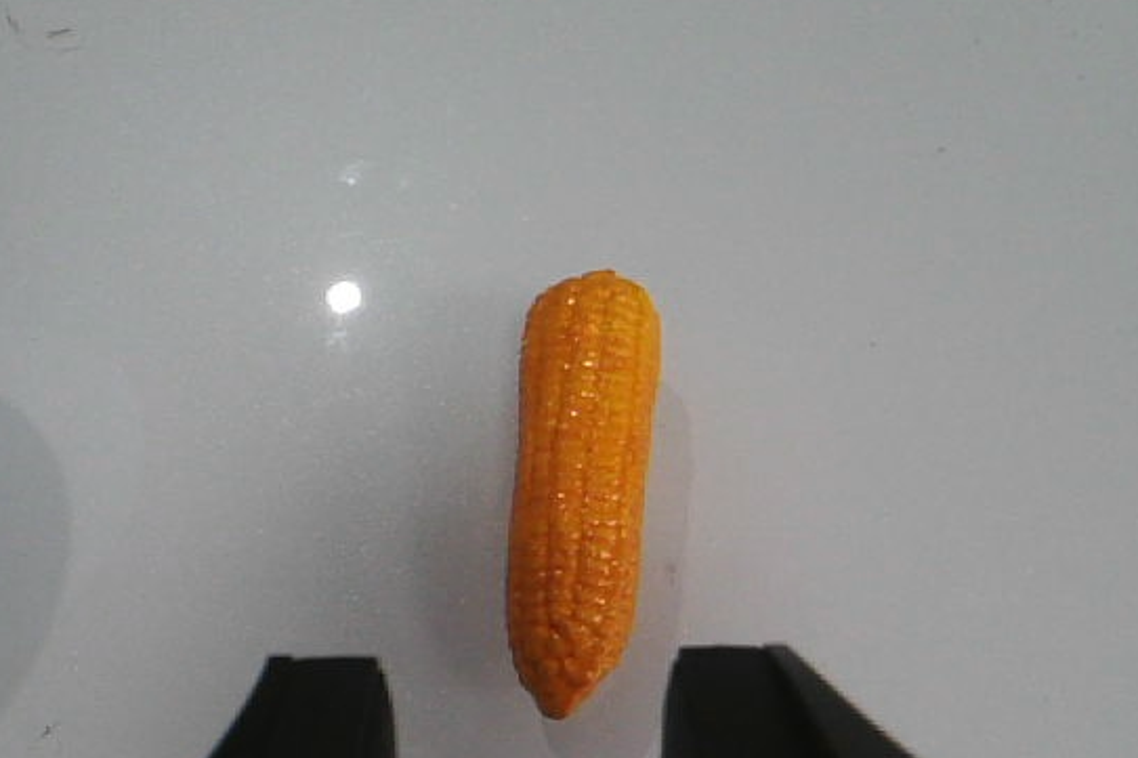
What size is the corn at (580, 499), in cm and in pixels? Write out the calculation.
True span ≈ 13.6 cm
Edge pixels: (565, 714), (596, 272)
Span in pixels = sqrt((596 - 565)^2 + (714 - 272)^2) = 443 px
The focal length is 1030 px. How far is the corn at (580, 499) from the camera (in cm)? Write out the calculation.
Depth = focal length * true span / span in pixels = 1030 * 13.6 / 443 = 31.6 cm
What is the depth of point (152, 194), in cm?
39.9
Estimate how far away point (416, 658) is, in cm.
32.5
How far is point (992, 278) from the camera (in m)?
0.36
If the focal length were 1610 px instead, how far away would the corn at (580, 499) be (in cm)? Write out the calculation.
Depth = focal length * true span / span in pixels = 1610 * 13.6 / 443 = 49.4 cm
